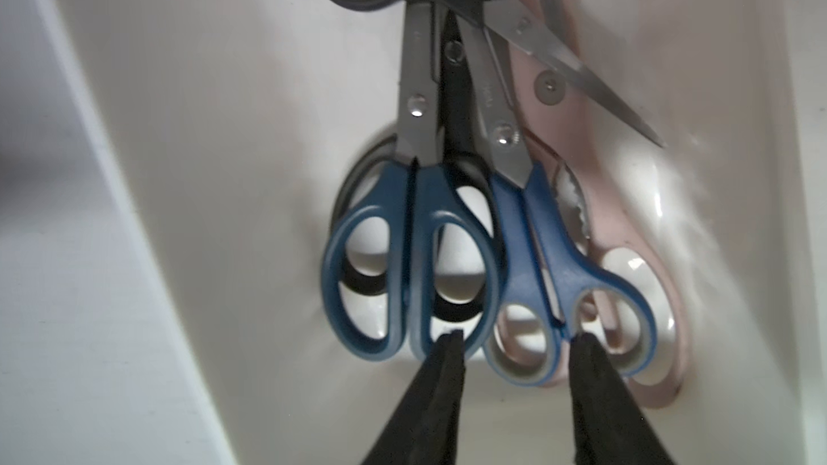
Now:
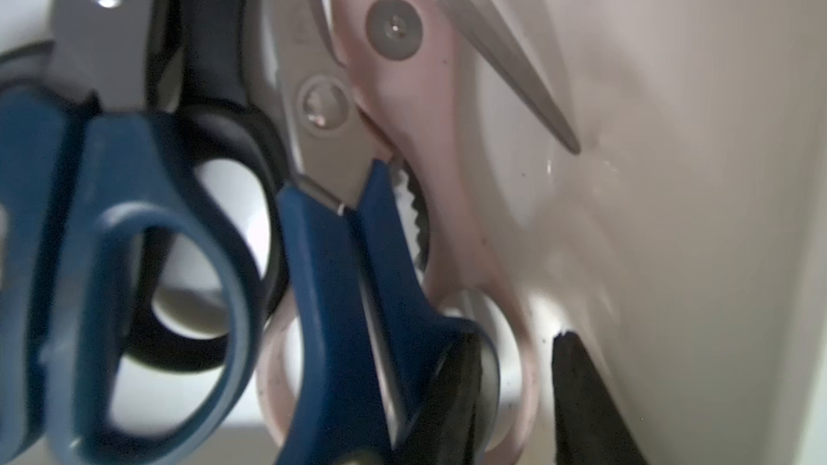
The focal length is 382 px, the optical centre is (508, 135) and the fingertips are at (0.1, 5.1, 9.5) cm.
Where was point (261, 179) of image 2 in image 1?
[485, 194]
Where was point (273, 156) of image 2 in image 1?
[488, 176]
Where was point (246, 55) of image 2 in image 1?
[472, 126]
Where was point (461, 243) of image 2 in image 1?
[610, 215]
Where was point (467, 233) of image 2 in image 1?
[613, 208]
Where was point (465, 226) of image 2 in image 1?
[610, 203]
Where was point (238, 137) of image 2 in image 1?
[472, 171]
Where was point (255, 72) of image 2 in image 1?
[476, 134]
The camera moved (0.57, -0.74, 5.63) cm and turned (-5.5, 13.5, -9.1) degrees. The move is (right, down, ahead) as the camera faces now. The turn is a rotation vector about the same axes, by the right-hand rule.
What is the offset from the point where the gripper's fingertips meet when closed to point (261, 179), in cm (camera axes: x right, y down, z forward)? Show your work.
Same point in image 1: (485, 194)
Lens distortion: small
With the camera's turn undone = (485, 194) rotated by (5.5, -13.5, 9.1) degrees = (386, 147)
Disparity in x = 386 - 261 = 125 px
Pixels from centre = 386 - 508 = -122 px
Depth = (focal length * move right - pixels from centre * move ahead) / disparity = (382 * 0.57 - (-122) * 5.63) / 125 = (217.74 - (-686.86)) / 125 = 904.6 / 125 = 7.2 cm
Right of the camera = (x - centre x) * depth / focal length = (261 - 508) * 7.2 / 382 = -4.7 cm
Down from the camera = (y - centre y) * depth / focal length = (179 - 135) * 7.2 / 382 = 0.8 cm
From the fingertips = (right, down, depth) - fingertips = (-4.7, 0.8, 7.2) - (0.1, 5.1, 9.5) = (-4.8, -4.3, -2.3) cm
Between the fingers? no
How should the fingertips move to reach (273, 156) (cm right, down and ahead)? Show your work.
Same point in image 1: (488, 176)
Lens distortion: small
With the camera's turn undone = (488, 176) rotated by (5.5, -13.5, 9.1) degrees = (392, 129)
Disparity in x = 392 - 273 = 119 px
Pixels from centre = 392 - 508 = -116 px
Depth = (focal length * move right - pixels from centre * move ahead) / disparity = (382 * 0.57 - (-116) * 5.63) / 119 = (217.74 - (-653.08)) / 119 = 870.82 / 119 = 7.3 cm
Right of the camera = (x - centre x) * depth / focal length = (273 - 508) * 7.3 / 382 = -4.5 cm
Down from the camera = (y - centre y) * depth / focal length = (156 - 135) * 7.3 / 382 = 0.4 cm
From the fingertips = (right, down, depth) - fingertips = (-4.5, 0.4, 7.3) - (0.1, 5.1, 9.5) = (-4.6, -4.7, -2.2) cm
Between the fingers? no
